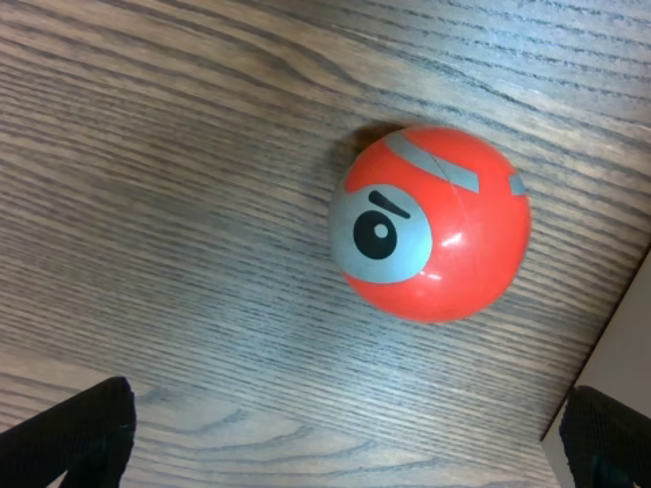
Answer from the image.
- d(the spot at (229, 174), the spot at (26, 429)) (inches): 4.2
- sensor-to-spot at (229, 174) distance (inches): 6.4
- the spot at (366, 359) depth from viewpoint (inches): 7.4
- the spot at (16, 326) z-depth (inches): 7.7
